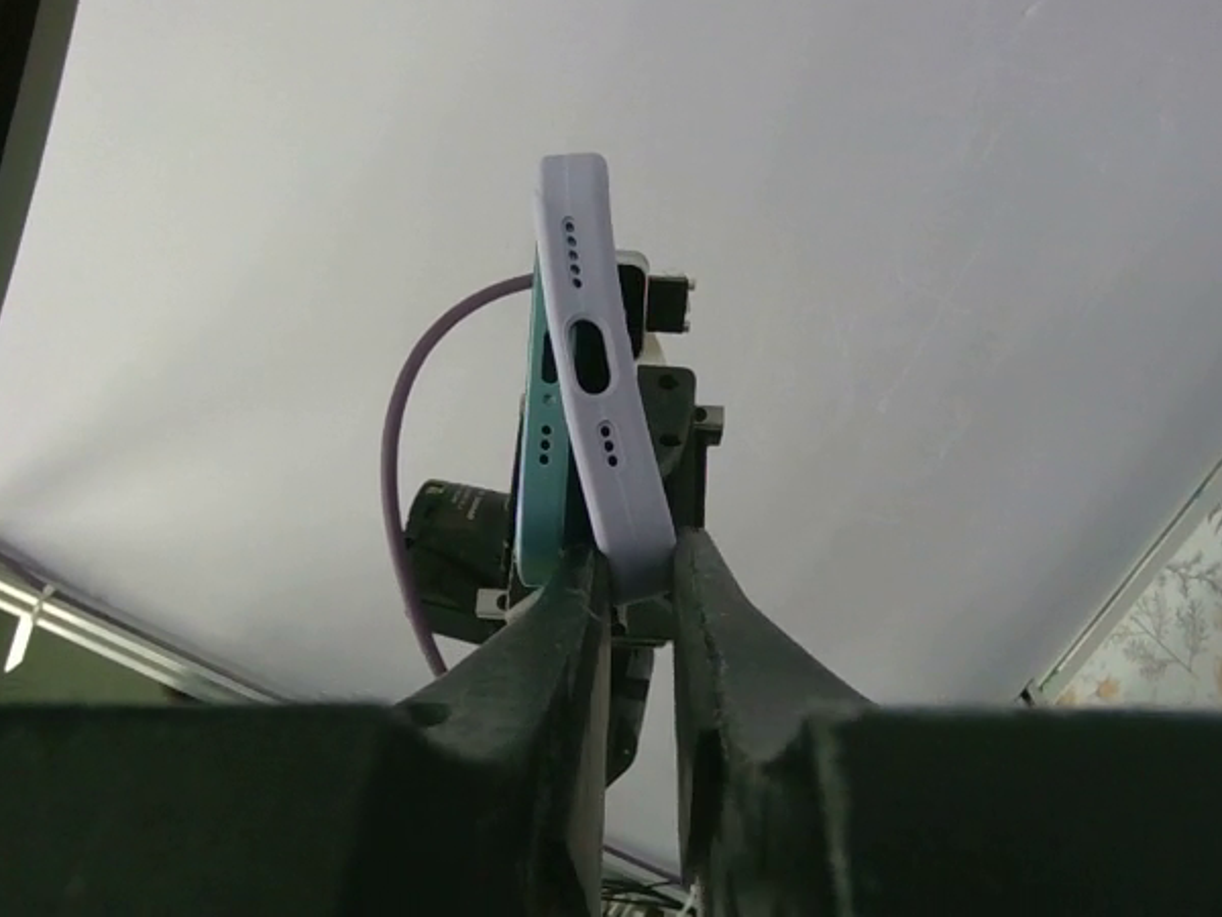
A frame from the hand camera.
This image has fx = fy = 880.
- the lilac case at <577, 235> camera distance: 14 centimetres
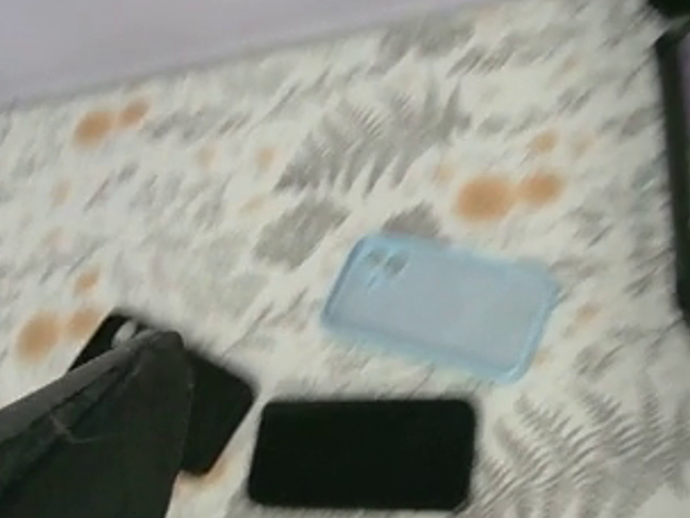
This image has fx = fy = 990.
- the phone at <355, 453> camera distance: 60 centimetres
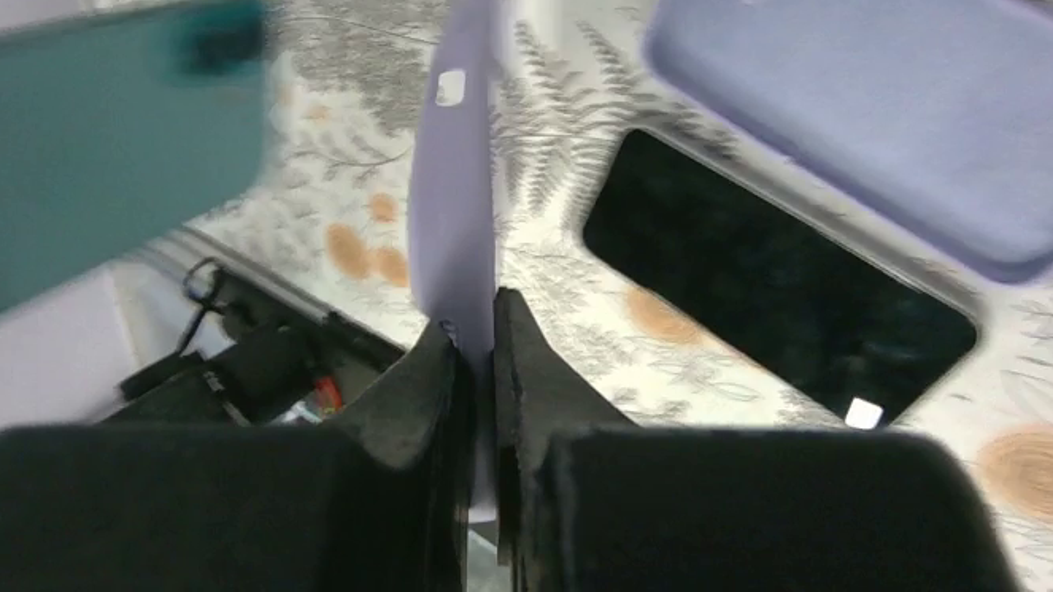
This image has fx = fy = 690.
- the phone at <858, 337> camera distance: 25 centimetres
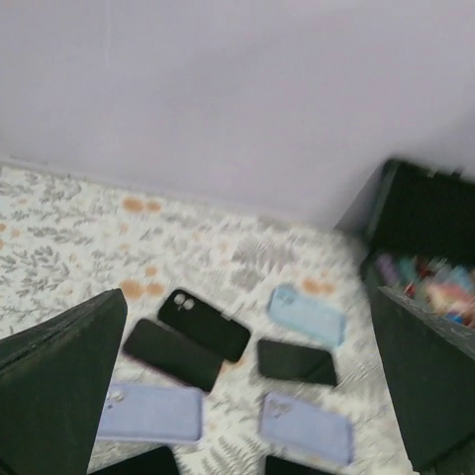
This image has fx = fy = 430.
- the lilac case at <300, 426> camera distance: 64 centimetres
